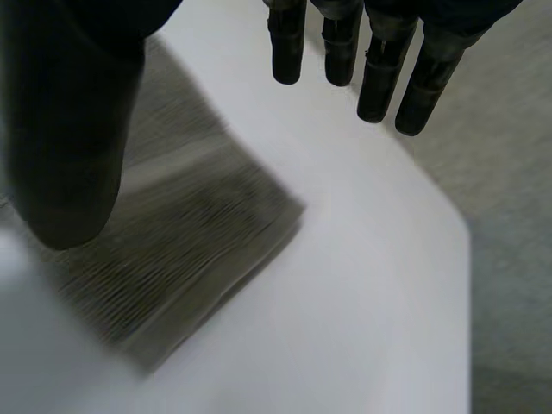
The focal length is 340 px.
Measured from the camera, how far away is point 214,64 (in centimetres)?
39.1

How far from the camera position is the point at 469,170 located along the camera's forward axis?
1.943 feet

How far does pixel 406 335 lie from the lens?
341 millimetres

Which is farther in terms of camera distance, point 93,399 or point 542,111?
point 542,111

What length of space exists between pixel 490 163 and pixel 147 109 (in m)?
0.555

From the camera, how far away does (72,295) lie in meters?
0.176

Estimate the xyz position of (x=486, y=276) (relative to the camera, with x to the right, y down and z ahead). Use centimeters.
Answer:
(42.0, 14.2, 66.2)

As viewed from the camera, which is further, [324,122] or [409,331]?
[324,122]

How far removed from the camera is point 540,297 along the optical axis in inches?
24.92

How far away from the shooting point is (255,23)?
1.754 ft

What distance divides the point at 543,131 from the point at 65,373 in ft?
2.159

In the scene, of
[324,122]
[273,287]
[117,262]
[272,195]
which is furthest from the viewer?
[324,122]

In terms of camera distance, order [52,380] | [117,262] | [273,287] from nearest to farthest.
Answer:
[52,380], [117,262], [273,287]

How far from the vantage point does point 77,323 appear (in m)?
0.170

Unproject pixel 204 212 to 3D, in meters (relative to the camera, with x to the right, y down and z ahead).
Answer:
(-0.052, 0.006, 0.260)

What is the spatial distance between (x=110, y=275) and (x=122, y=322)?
0.090ft

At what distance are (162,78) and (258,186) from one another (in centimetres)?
13.6

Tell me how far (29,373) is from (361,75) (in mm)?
604

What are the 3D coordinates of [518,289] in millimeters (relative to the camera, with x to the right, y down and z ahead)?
(471, 163, 644)

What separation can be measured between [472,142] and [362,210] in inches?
11.69

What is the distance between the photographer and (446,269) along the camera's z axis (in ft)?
1.599

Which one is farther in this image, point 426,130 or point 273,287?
point 426,130

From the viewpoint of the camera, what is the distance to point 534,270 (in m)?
0.616
